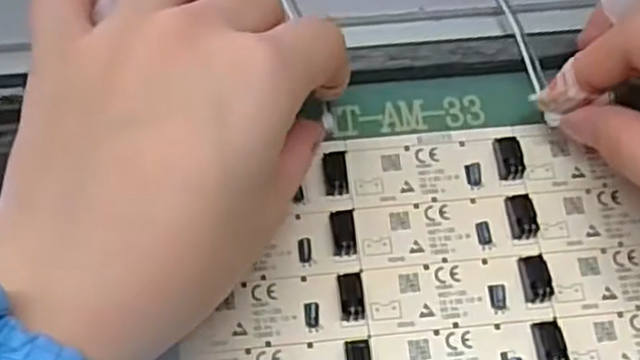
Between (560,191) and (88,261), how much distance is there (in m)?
0.17

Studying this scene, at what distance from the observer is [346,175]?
0.868 ft

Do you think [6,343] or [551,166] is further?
[551,166]

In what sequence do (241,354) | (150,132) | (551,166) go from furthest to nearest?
(551,166) > (241,354) > (150,132)

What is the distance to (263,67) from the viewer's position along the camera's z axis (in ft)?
0.61

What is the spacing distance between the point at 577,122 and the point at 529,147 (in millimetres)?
22

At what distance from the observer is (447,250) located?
0.25 metres

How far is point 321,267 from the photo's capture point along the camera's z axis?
0.25 metres

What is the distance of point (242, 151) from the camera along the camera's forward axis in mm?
184

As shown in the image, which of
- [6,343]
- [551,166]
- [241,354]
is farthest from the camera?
[551,166]

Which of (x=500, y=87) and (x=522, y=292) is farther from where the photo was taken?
(x=500, y=87)

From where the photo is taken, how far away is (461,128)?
0.28 meters

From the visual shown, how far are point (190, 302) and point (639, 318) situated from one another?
0.16m

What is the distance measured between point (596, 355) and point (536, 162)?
76 millimetres

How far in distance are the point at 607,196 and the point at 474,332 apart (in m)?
0.08

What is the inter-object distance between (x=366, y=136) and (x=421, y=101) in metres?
0.03

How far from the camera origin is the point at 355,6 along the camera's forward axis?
0.29m

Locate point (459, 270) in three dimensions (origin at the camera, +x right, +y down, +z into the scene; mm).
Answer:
(50, 32, 249)

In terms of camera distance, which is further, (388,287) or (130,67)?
(388,287)

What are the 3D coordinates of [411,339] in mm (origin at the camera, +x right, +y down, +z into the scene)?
(32, 55, 237)

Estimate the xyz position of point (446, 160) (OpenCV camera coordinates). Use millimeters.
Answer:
(48, -7, 269)

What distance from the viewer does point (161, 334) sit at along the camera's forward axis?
179mm

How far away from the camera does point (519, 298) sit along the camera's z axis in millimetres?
243
